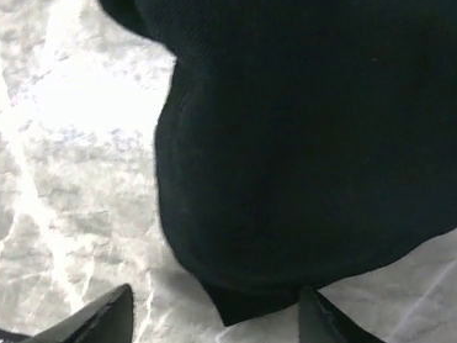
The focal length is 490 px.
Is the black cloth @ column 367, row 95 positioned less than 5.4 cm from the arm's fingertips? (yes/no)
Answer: no
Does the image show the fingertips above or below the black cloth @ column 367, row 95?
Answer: below
